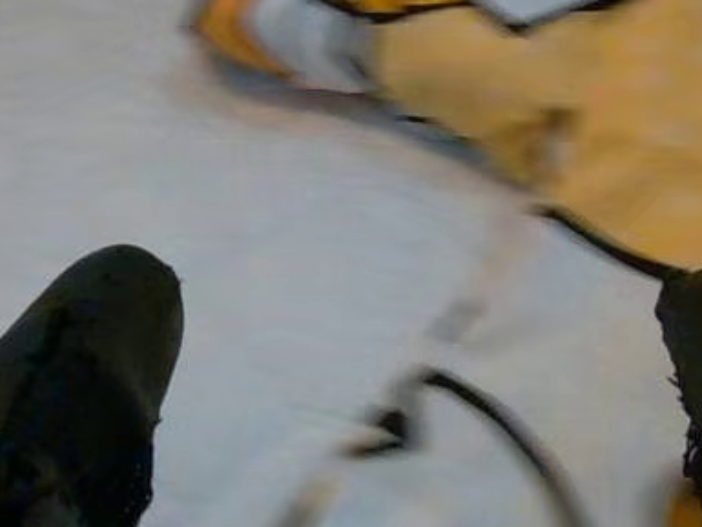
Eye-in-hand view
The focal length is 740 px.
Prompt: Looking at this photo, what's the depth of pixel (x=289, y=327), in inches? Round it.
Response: Pixel (x=289, y=327) appears at a camera distance of 11 in.

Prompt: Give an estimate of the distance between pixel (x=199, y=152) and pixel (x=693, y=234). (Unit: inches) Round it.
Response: From pixel (x=199, y=152) to pixel (x=693, y=234) it is 10 in.

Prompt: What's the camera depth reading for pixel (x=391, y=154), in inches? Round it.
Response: Looking through the camera, pixel (x=391, y=154) is about 14 in away.

